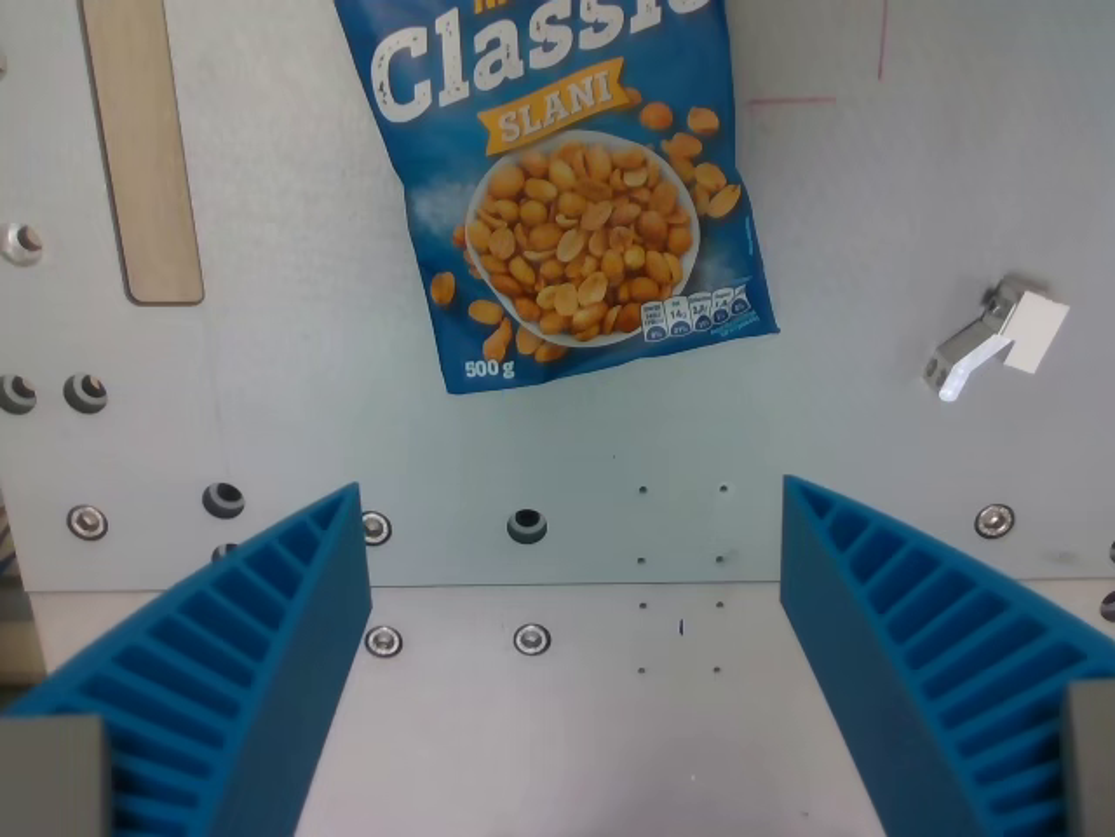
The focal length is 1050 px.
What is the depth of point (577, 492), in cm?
47.7
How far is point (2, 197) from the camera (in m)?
0.420
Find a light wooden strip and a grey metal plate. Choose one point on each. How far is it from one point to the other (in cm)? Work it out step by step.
Light wooden strip: pixel (143, 149), depth ≈ 41.2 cm
Grey metal plate: pixel (575, 506), depth ≈ 48.0 cm
Difference across the image ≈ 22.2 cm
Depth difference = 48.0 - 41.2 = 6.8 cm
Total distance = √(difference across the image² + depth difference²) = √(22.2² + 6.8²) = 23.2 cm
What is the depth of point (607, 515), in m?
0.483
